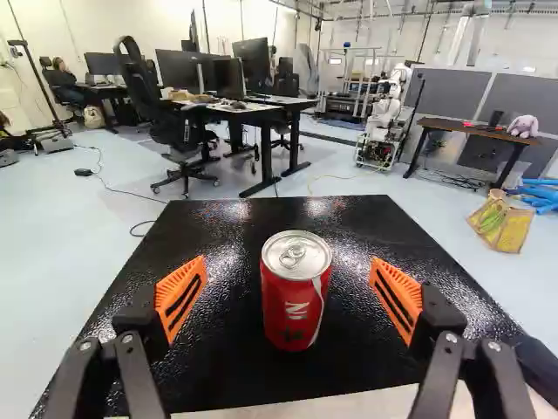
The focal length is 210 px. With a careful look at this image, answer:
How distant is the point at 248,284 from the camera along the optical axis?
26.4 centimetres

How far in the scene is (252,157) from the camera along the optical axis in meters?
3.060

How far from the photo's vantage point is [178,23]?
4.561 m

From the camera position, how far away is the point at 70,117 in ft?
14.118

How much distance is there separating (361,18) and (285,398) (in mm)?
7866

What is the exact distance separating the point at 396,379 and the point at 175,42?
21.904 ft

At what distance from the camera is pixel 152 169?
8.344 feet

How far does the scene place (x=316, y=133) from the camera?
4.214 meters

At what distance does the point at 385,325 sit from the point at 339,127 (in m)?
5.020

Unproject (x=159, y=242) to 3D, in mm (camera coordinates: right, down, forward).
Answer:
(-197, 37, 321)

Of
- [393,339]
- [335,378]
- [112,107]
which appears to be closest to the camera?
[335,378]

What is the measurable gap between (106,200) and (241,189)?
1242mm

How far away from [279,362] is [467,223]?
90.39 inches

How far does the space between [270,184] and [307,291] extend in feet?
7.194

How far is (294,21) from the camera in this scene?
6.058 meters

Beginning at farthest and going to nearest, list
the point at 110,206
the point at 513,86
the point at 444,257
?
the point at 513,86, the point at 110,206, the point at 444,257

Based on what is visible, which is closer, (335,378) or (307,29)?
(335,378)

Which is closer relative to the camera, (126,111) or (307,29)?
(126,111)

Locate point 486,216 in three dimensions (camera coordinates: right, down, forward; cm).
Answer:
(164.8, -1.6, 169.6)

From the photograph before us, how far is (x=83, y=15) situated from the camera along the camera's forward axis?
3.568 meters

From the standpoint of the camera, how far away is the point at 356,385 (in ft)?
0.586

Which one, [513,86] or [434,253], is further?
[513,86]

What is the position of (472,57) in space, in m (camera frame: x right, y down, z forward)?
(2.228, -1.928, 2.411)
